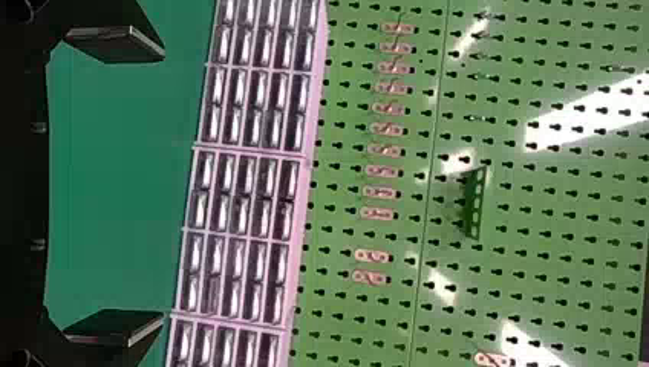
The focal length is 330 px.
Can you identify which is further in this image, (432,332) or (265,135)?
(432,332)

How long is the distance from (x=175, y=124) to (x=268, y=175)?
0.186m

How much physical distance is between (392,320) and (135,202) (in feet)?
1.924

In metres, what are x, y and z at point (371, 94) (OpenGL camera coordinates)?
(0.108, 0.222, -0.791)

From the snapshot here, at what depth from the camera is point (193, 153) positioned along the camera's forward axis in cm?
64.4

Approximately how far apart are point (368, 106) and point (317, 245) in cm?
35.4

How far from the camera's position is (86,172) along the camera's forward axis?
398 mm

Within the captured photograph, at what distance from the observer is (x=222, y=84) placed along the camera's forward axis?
652 mm

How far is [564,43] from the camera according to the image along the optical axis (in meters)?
0.775

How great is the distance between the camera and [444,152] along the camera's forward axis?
77.1 cm

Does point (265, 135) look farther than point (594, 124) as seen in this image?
No

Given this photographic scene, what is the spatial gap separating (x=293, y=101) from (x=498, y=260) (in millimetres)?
577

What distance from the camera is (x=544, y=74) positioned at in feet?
2.521

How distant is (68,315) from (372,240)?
22.21 inches

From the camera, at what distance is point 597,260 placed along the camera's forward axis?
0.736m

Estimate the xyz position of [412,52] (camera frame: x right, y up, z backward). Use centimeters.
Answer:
(21.0, 32.5, -79.9)

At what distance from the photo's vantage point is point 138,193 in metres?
0.499

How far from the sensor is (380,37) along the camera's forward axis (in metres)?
0.796

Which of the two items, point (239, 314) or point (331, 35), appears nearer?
point (239, 314)

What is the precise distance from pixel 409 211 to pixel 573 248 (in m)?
0.376

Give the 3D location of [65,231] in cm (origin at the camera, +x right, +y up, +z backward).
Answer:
(-30.3, -5.2, -37.9)
